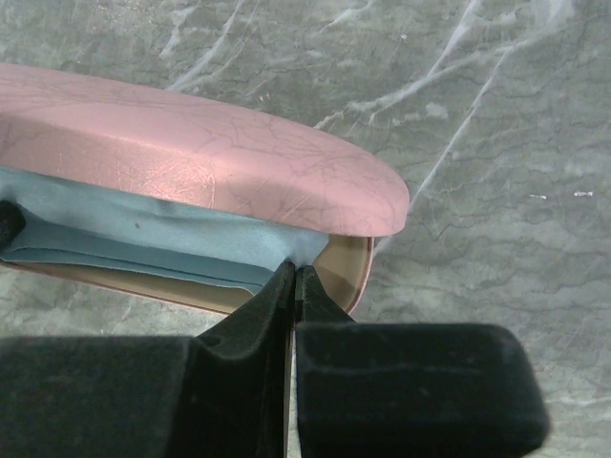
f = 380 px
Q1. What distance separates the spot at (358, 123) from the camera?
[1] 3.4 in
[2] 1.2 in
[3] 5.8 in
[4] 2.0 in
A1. [3] 5.8 in

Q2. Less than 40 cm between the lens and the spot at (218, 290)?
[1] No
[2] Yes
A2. [2] Yes

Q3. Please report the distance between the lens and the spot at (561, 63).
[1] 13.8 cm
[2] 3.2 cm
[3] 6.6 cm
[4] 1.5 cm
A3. [1] 13.8 cm

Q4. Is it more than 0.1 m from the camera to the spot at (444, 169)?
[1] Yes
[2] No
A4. [1] Yes

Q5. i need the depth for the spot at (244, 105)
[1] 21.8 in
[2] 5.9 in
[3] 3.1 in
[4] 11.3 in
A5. [2] 5.9 in

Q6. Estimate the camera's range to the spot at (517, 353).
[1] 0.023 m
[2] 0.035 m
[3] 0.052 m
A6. [2] 0.035 m

